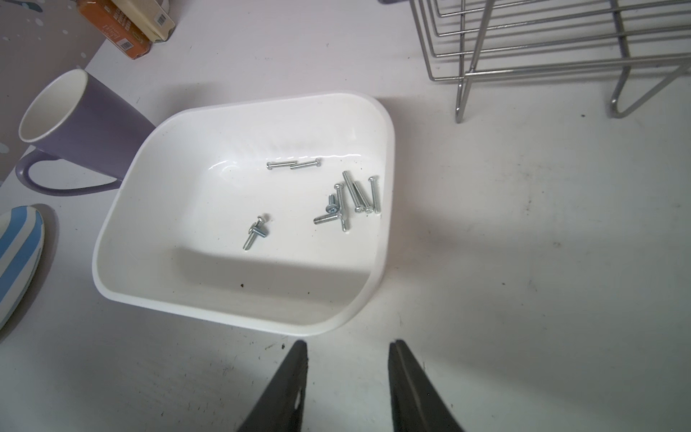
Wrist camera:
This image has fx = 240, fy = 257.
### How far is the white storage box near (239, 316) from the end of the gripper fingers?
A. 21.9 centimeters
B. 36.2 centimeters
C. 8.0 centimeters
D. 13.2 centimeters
C

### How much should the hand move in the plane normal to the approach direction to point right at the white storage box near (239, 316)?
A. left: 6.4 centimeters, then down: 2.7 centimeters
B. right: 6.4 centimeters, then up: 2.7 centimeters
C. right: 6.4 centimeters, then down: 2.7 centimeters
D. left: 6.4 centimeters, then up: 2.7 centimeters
A

